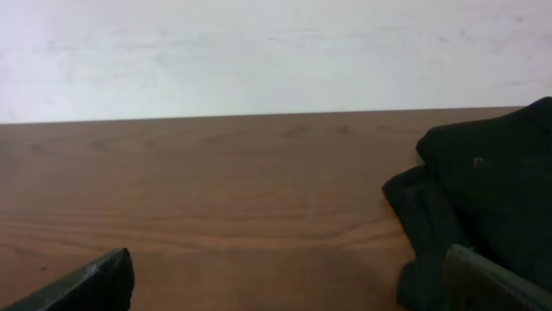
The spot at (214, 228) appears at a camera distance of 35 centimetres.
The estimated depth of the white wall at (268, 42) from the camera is 55 centimetres.
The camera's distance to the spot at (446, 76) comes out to 56 centimetres.
